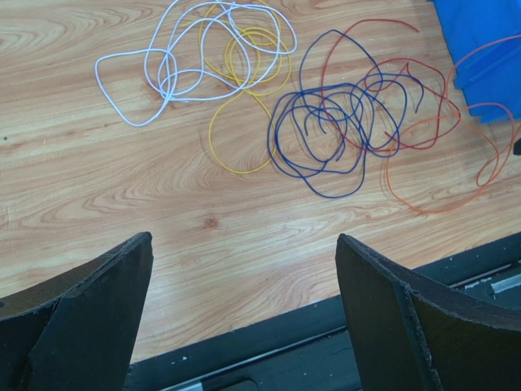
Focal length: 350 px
Prompt: Determine if the blue bin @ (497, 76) is positioned left of the end effector. Return a boolean.
Response: False

Prompt: how far do I still have to push forward to be even with the blue bin
Answer in inches. Digits only.
Response: 11.7

